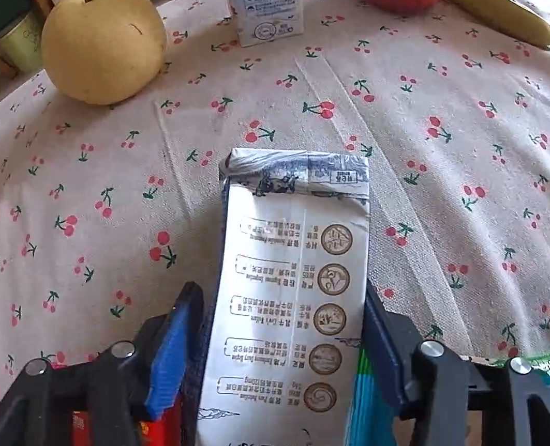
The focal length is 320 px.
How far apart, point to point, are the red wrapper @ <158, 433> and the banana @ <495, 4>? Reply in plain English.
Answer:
The segment joining the red wrapper @ <158, 433> and the banana @ <495, 4> has a length of 33.9 cm.
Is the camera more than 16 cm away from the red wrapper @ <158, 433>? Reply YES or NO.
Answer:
NO.
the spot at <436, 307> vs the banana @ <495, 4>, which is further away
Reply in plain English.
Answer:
Looking at the spot at <436, 307> and the banana @ <495, 4>, the one further back is the banana @ <495, 4>.
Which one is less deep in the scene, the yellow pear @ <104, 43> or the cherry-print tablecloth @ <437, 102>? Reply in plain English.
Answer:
When the yellow pear @ <104, 43> and the cherry-print tablecloth @ <437, 102> are compared by distance to the camera, the closer is the yellow pear.
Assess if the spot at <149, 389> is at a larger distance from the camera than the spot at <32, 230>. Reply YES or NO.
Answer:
NO.
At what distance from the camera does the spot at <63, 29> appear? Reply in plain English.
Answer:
The depth of the spot at <63, 29> is 12.0 cm.
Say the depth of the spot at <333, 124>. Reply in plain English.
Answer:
The z-distance from the camera to the spot at <333, 124> is 15.7 cm.
